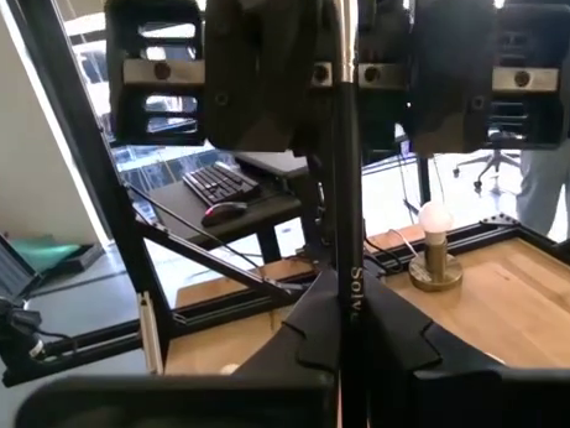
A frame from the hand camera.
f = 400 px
Q1. Length of the straight line joining the spot at x=15, y=354 and the spot at x=281, y=393? [mm] Tell me briefly.
A1. That's roughly 852mm.

Q2. Give me the depth of the spot at x=312, y=199. [mm] Tell me briefly.
A2. The spot at x=312, y=199 sits about 1083mm away.

Q3. between the spot at x=281, y=393 and the spot at x=372, y=102 which is further from camera
Tell me briefly.
A3. It would be the spot at x=372, y=102.

Q4. Let me check the distance from the spot at x=512, y=361 to the spot at x=498, y=345. [mm] Tell me briefly.
A4. That's roughly 35mm.

